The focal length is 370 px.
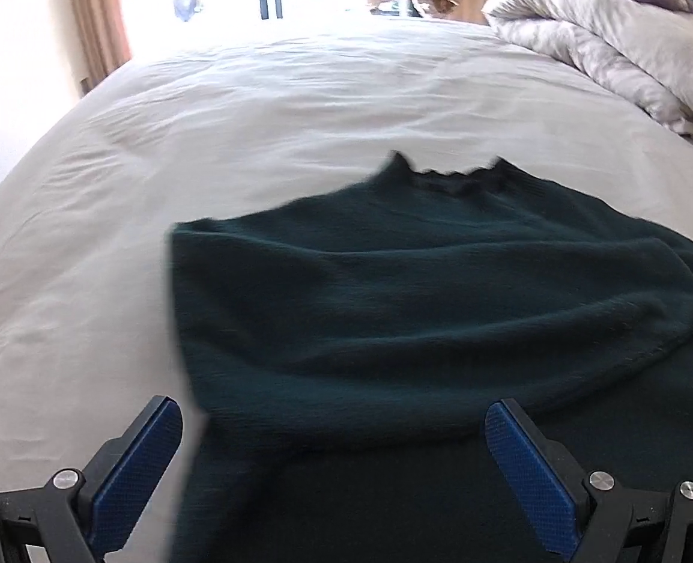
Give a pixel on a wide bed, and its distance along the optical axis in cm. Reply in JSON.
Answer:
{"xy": [357, 106], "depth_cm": 41.8}

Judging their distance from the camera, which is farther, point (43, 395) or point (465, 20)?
point (465, 20)

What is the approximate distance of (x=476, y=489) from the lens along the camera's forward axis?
129mm

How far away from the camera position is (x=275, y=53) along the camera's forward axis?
0.641 meters

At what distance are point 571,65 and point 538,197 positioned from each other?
95.2 centimetres

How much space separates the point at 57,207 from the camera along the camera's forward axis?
0.281 meters

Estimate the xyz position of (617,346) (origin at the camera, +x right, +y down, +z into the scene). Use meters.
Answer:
(0.153, 0.035, 0.166)

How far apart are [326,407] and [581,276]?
182 mm

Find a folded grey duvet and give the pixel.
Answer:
(638, 47)

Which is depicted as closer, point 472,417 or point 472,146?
point 472,417

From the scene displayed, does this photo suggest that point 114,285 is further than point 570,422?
Yes

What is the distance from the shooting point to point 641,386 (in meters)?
0.153

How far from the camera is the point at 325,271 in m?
0.205

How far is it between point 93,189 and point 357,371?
0.320 m

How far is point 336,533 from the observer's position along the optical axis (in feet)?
0.382

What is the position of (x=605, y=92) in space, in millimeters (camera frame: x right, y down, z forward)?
(627, -460, 647)

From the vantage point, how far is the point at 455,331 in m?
0.174

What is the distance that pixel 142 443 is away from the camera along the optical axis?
79 mm

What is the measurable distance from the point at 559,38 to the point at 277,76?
2.922 ft
